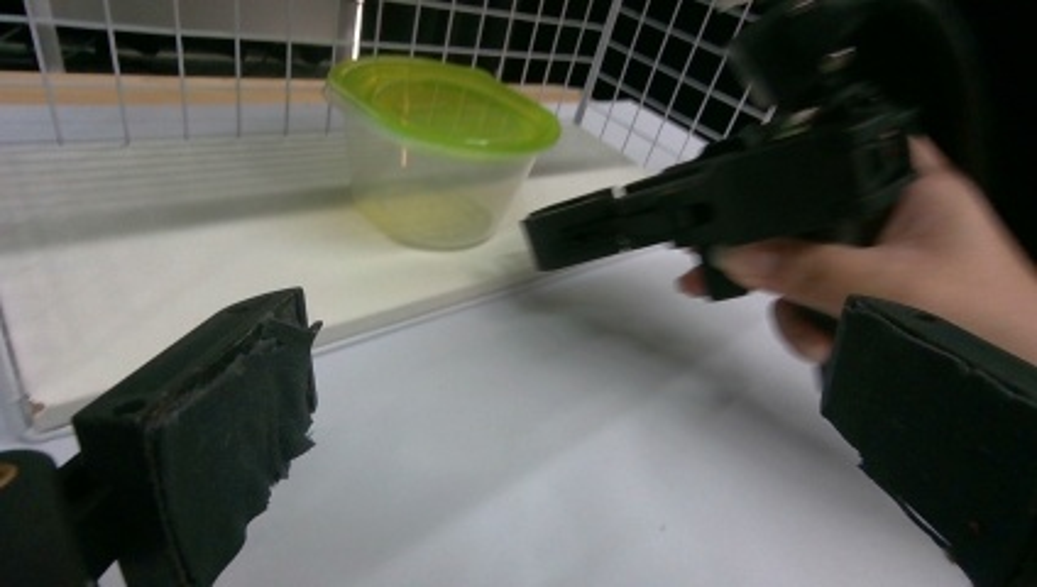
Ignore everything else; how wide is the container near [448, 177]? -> Something like 97 millimetres.
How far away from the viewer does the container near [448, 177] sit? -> Roughly 226 millimetres.
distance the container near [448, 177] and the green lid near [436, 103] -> Straight line: 64 millimetres.
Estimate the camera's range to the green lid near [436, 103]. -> The camera is 268 millimetres from the green lid near [436, 103].
